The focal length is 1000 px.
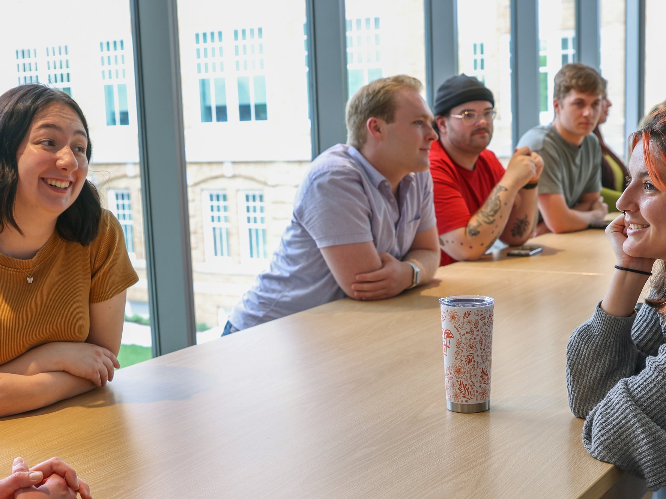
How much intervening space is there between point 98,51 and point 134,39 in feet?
0.47

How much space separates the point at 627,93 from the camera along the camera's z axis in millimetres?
8051

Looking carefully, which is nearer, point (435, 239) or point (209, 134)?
point (435, 239)

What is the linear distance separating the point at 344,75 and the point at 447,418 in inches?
116

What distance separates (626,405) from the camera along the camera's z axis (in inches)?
52.2

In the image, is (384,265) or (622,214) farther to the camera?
(384,265)

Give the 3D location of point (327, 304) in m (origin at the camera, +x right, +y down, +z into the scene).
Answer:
(-0.02, 0.15, 2.59)

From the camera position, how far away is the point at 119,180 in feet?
11.7

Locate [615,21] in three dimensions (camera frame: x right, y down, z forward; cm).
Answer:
(213, -171, 772)

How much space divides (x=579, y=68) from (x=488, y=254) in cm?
116

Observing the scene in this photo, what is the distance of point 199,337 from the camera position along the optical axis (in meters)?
3.71

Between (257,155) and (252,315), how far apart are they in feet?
3.98

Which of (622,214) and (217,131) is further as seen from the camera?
(217,131)

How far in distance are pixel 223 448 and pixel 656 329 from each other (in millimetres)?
719

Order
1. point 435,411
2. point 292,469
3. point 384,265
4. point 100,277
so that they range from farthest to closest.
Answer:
1. point 384,265
2. point 100,277
3. point 435,411
4. point 292,469

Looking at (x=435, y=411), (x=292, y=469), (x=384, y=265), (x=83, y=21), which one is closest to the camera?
(x=292, y=469)

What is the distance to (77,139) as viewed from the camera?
1.86 metres

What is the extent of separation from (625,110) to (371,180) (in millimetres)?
5739

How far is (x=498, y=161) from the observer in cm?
383

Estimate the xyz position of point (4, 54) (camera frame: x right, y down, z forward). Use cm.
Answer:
(-101, -60, 310)

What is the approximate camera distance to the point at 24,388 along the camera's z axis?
65.4 inches

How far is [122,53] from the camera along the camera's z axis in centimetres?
348

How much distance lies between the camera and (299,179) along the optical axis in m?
4.32
